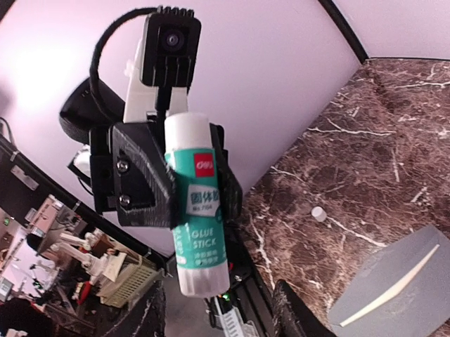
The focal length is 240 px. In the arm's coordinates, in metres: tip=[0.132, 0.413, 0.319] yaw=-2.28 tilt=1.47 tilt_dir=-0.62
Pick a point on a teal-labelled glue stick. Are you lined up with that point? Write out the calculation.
Teal-labelled glue stick: pixel (202, 265)
Spot straight below the gripper: (219, 290)
Error right in the image: about -0.001 m
Error up in the image: about 0.009 m
Image right, in the arm's axes = (cos(yaw), sin(yaw)) = (cos(-2.28), sin(-2.28)) = (-0.651, -0.759)
Image up, in the arm's axes = (-sin(yaw), cos(yaw)) = (0.759, -0.651)
Move = error right * image right + error up * image up = -0.001 * (-0.651, -0.759) + 0.009 * (0.759, -0.651) = (0.007, -0.005) m
Goal = tip + move = (0.132, 0.413) + (0.007, -0.005) = (0.139, 0.408) m
Length of the move = sqrt(0.007^2 + (-0.005)^2) = 0.009 m
Lined up (within 0.02 m)? 0.009 < 0.02, so yes
